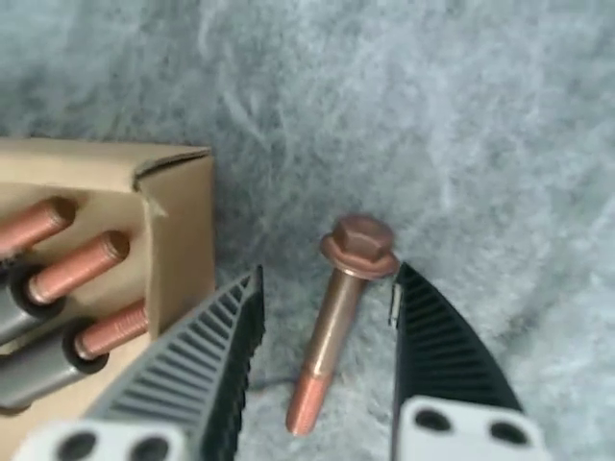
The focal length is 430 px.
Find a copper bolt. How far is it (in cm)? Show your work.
Pixel: (106, 250)
Endpoints: (29, 297), (127, 238)
Span in the image = √((127 - 29)² + (297 - 238)²) = 114 px
Real span ≈ 3.7 cm
Depth = focal length × real span / span in the image = 430 × 3.7 / 114 = 14.0 cm
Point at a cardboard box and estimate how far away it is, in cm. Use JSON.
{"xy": [148, 191], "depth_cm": 9.6}
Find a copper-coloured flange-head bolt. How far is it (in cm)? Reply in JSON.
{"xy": [111, 331], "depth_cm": 13.6}
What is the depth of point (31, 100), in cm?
13.4
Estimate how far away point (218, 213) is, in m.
0.135
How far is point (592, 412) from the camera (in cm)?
13.1
